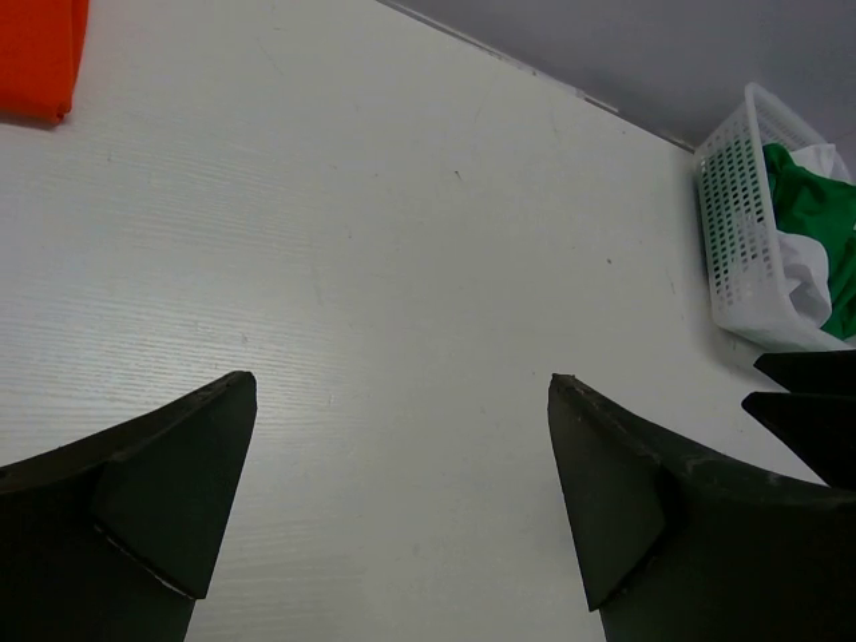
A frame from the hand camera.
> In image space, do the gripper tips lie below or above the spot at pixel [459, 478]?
Above
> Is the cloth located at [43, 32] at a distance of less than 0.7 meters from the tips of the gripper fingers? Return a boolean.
True
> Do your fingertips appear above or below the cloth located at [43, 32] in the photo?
Below
